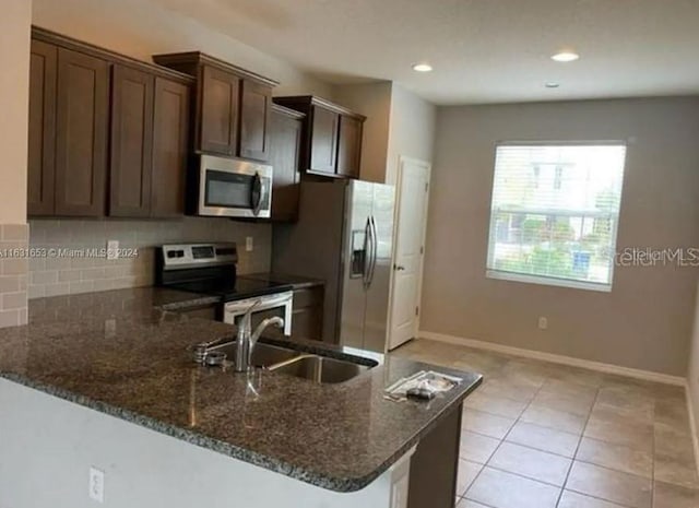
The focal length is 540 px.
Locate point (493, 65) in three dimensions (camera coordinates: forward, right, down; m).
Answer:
(4.32, 1.16, -1.53)

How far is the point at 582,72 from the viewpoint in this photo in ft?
14.4

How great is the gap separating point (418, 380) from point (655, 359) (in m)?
4.42

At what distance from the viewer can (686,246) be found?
506cm

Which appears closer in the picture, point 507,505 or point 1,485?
point 1,485

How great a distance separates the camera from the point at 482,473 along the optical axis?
3.12 meters

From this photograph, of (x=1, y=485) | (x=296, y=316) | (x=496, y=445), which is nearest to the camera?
(x=1, y=485)

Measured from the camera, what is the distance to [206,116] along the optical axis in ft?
11.3

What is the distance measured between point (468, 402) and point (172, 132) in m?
2.98

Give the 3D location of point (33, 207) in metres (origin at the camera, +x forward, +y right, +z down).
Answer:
(2.59, -1.53, -0.23)

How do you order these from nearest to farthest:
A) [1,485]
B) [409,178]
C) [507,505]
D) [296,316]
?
[1,485] → [507,505] → [296,316] → [409,178]

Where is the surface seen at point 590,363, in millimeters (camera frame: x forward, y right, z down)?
(5531, 2490, 1129)

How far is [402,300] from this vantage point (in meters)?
5.90

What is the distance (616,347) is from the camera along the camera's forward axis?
5410mm

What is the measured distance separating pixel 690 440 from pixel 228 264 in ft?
11.8

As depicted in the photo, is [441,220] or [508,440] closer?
[508,440]

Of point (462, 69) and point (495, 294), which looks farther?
point (495, 294)

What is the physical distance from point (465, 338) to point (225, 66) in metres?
4.08

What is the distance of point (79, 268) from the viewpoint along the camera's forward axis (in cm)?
321

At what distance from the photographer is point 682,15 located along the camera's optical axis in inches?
122

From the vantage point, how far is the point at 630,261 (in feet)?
17.4

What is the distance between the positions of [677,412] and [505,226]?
244 cm

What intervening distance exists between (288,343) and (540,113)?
176 inches
